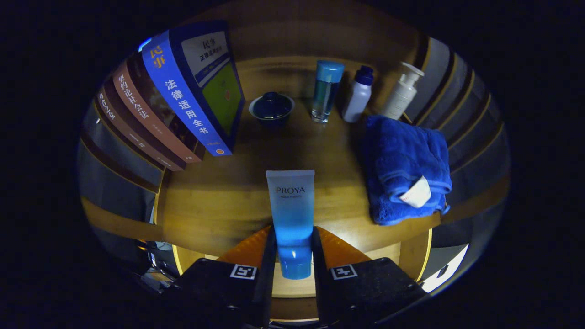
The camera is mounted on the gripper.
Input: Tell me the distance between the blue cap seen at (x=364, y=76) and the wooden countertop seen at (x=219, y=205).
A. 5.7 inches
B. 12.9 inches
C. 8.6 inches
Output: B. 12.9 inches
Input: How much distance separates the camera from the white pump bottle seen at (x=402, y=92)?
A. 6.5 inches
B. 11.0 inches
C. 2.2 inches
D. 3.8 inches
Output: A. 6.5 inches
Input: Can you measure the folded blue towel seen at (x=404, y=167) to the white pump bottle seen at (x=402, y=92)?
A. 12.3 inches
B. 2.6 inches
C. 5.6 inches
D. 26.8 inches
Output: C. 5.6 inches
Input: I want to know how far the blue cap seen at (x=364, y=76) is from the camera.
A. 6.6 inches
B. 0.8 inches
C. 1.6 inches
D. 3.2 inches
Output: A. 6.6 inches
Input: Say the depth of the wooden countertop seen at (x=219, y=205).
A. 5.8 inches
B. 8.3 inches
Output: B. 8.3 inches
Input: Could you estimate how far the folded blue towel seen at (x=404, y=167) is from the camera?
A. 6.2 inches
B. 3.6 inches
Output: A. 6.2 inches
